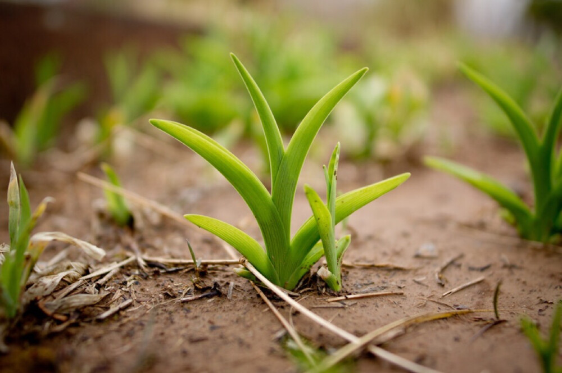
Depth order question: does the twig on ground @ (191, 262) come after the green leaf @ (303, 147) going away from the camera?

yes

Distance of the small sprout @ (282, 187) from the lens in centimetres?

around 26.5 cm

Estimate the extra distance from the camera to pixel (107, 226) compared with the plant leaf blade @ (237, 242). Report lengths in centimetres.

around 11.3 cm

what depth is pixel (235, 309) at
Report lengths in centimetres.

around 26.8 cm

